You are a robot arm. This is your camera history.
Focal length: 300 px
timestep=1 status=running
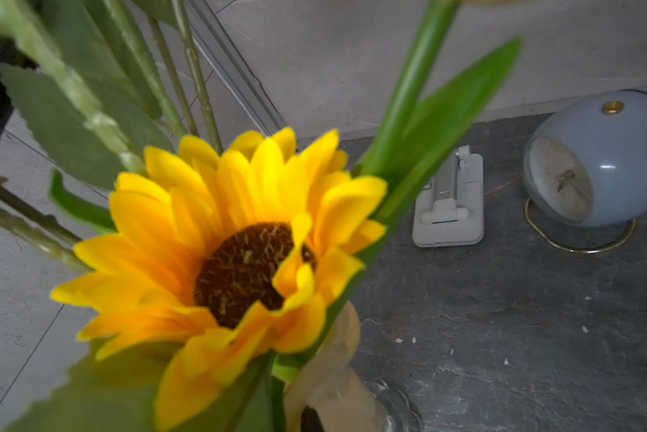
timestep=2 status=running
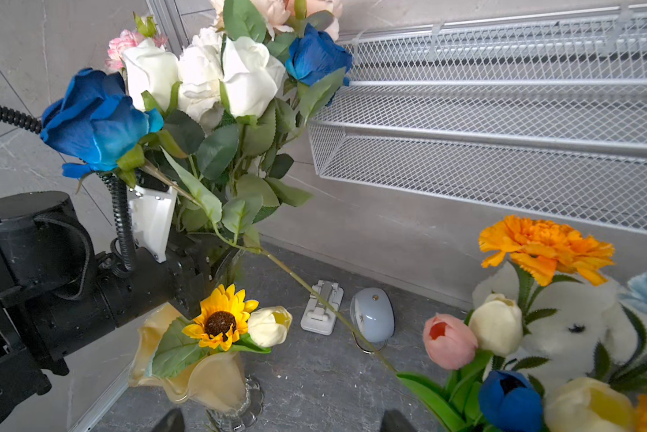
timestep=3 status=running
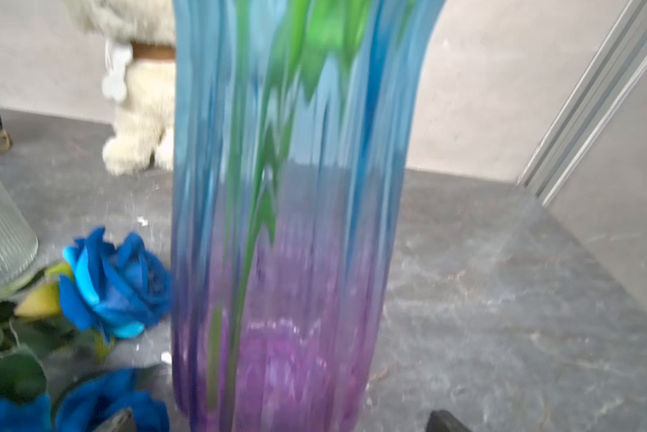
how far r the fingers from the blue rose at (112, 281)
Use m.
0.124 m.
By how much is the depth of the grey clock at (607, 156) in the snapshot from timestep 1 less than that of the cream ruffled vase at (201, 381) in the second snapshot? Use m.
0.148 m.
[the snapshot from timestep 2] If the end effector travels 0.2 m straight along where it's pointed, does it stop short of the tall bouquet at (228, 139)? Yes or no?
No.
